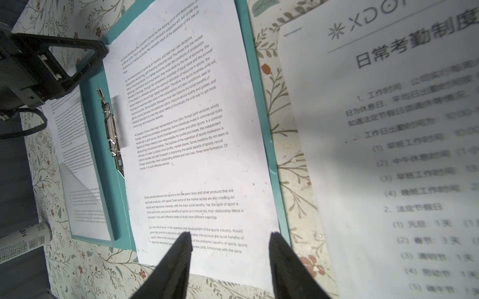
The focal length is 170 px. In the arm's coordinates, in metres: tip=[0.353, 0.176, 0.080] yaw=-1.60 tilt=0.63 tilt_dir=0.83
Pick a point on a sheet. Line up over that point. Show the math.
Sheet: at (197, 176)
Spot straight below the gripper: (265, 199)
Gap right in the image ~ -0.079 m
Gap up in the image ~ 0.012 m
Image right, in the arm's axes = (cos(yaw), sin(yaw)) = (cos(-1.60), sin(-1.60)) = (-0.029, -1.000)
Image up, in the arm's axes = (-sin(yaw), cos(yaw)) = (1.000, -0.029)
Move = gap right * image right + gap up * image up = -0.079 * (-0.029, -1.000) + 0.012 * (1.000, -0.029) = (0.014, 0.079) m
Goal = tip + move = (0.353, 0.176) + (0.014, 0.079) = (0.367, 0.255) m
Length of the move = sqrt(0.014**2 + 0.079**2) = 0.080 m
Already lined up (within 0.02 m)? 0.080 >= 0.02, so no
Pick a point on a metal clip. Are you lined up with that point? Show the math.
Metal clip: at (112, 137)
Spot straight below the gripper: (265, 199)
Gap right in the image ~ -0.223 m
Gap up in the image ~ 0.051 m
Image right, in the arm's axes = (cos(yaw), sin(yaw)) = (cos(-1.60), sin(-1.60)) = (-0.029, -1.000)
Image up, in the arm's axes = (-sin(yaw), cos(yaw)) = (1.000, -0.029)
Move = gap right * image right + gap up * image up = -0.223 * (-0.029, -1.000) + 0.051 * (1.000, -0.029) = (0.057, 0.222) m
Goal = tip + move = (0.353, 0.176) + (0.057, 0.222) = (0.410, 0.398) m
Length of the move = sqrt(0.057**2 + 0.222**2) = 0.229 m
Lined up (within 0.02 m)? 0.229 >= 0.02, so no
